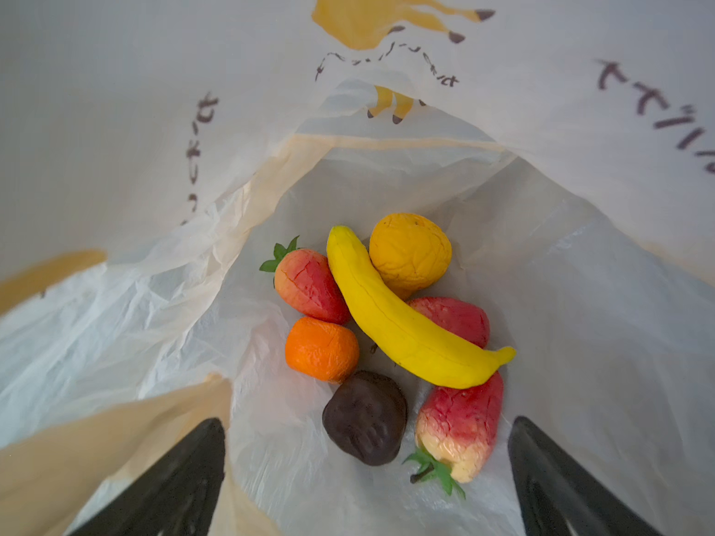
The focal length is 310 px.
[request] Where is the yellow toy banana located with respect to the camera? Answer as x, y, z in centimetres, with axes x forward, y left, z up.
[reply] (18.9, -4.8, -5.5)
